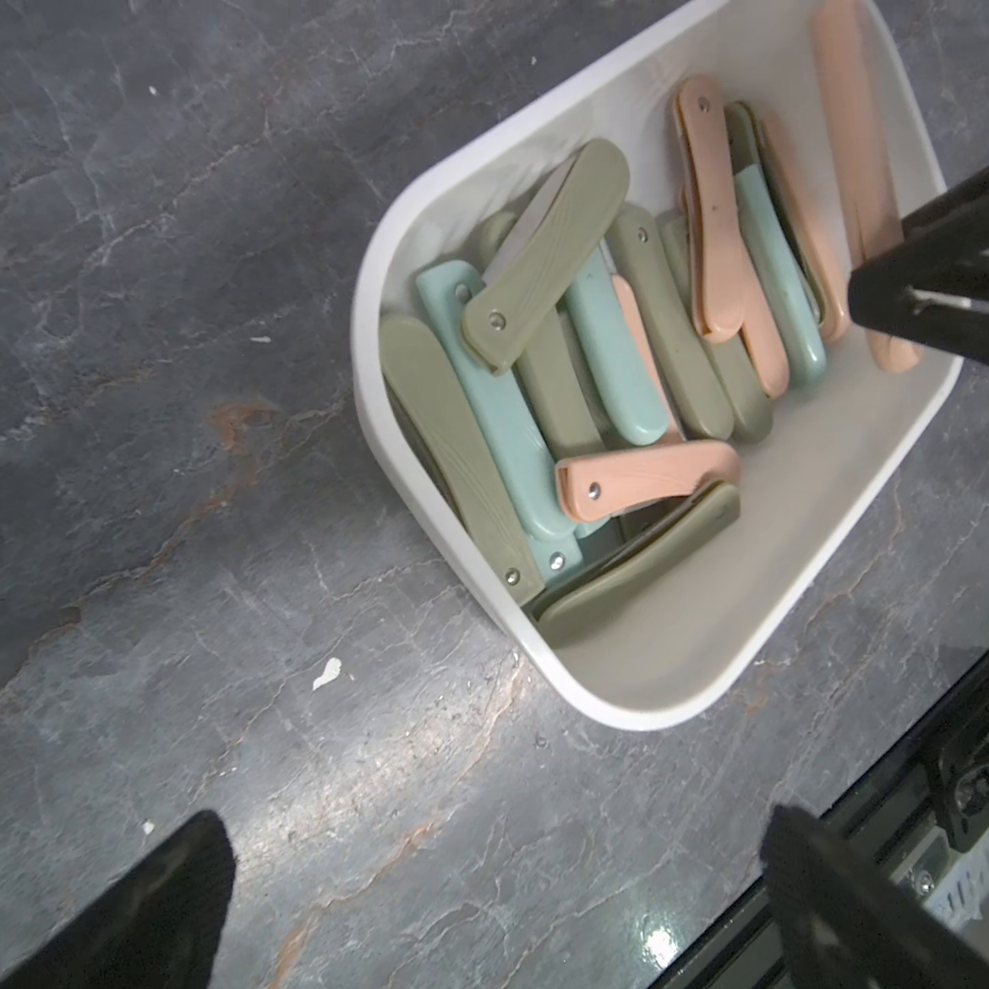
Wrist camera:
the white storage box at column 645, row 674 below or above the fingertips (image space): Above.
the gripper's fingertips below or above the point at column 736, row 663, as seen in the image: Below.
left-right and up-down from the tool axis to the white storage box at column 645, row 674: Right by 50 mm / down by 41 mm.
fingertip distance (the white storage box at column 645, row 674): 104 mm.
